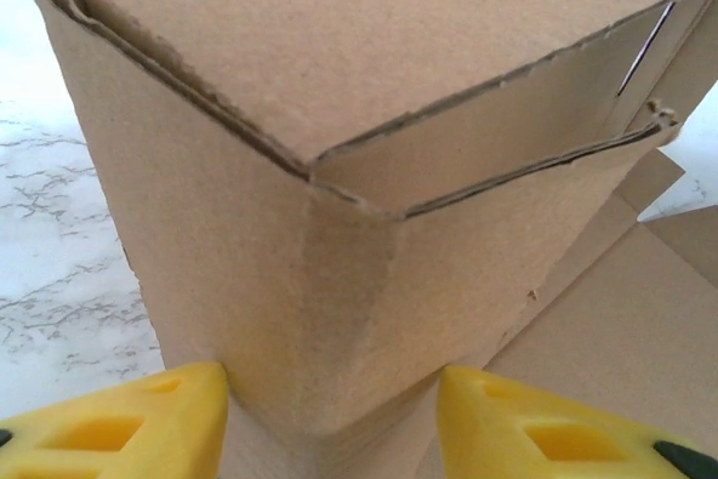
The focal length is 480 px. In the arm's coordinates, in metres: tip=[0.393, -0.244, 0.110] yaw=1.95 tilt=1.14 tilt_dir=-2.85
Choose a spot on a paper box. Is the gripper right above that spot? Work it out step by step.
Paper box: at (306, 133)
Spot straight below the gripper: (333, 388)
Gap right in the image ≈ -0.015 m
Gap up in the image ≈ 0.005 m
Image right, in the arm's axes = (cos(yaw), sin(yaw)) = (cos(1.95), sin(1.95)) = (-0.370, 0.929)
Image up, in the arm's axes = (-sin(yaw), cos(yaw)) = (-0.929, -0.370)
Move = gap right · image right + gap up · image up = -0.015 · (-0.370, 0.929) + 0.005 · (-0.929, -0.370) = (0.001, -0.016) m
Target = tip + move = (0.393, -0.244) + (0.001, -0.016) = (0.394, -0.260) m
Distance to move = √(0.001² + (-0.016)²) = 0.016 m
Lined up (within 0.02 m)? 0.016 < 0.02, so yes
